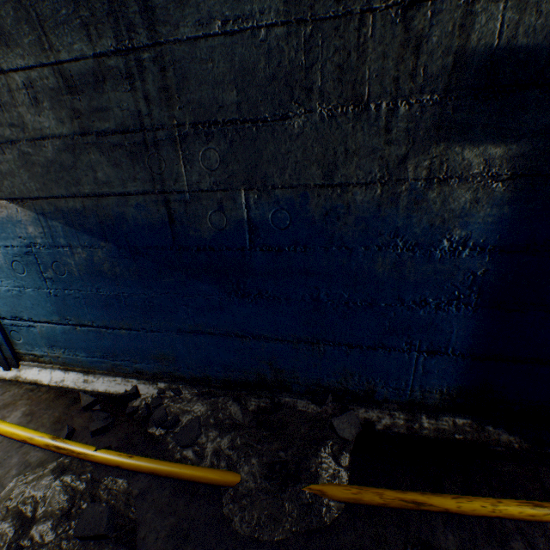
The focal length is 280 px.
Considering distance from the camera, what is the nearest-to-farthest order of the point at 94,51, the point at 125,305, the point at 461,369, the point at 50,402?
the point at 94,51, the point at 461,369, the point at 125,305, the point at 50,402

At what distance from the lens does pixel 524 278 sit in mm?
1381

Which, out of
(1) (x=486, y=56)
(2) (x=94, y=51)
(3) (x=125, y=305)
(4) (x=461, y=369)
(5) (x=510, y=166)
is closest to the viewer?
(1) (x=486, y=56)

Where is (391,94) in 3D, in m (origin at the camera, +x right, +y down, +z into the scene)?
(0.51, -0.79, 1.20)

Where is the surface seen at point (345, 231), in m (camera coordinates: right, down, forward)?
(0.38, -0.23, 1.47)

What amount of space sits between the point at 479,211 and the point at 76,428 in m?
2.91

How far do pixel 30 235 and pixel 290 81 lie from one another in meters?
2.00

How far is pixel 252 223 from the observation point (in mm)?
1562

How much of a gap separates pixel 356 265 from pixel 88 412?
2.30 metres

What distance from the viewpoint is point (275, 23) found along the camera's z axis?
1.18m

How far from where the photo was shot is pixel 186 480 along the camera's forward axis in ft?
5.33

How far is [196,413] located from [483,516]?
5.70 feet

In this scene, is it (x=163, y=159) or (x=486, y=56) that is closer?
(x=486, y=56)

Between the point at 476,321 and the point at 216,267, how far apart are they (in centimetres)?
152

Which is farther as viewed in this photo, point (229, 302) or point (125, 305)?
point (125, 305)

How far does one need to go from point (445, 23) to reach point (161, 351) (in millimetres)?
2434

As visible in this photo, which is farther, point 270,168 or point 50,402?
point 50,402

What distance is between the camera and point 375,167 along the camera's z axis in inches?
52.2

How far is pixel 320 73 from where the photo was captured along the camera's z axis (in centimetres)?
122

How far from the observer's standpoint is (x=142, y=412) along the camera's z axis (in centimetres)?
210

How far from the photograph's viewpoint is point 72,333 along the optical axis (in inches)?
88.1

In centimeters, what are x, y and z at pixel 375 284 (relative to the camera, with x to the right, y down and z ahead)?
(56, 5, 155)

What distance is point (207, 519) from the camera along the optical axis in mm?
1453
